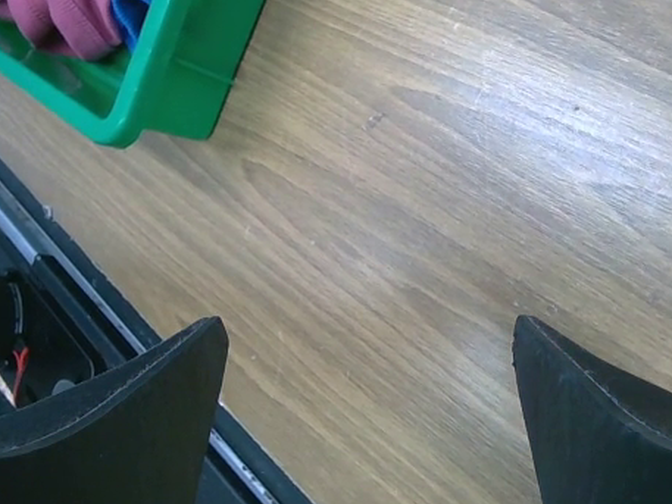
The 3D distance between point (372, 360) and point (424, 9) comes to 15.6 cm.
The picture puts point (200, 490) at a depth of 31.1 cm.
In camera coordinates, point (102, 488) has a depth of 8.9 cm.
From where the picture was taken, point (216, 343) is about 14.4 cm away.
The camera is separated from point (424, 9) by 25.0 cm.
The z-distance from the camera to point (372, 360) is 25.4 cm.
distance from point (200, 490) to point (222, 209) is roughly 14.9 cm
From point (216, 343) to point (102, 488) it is 5.7 cm.
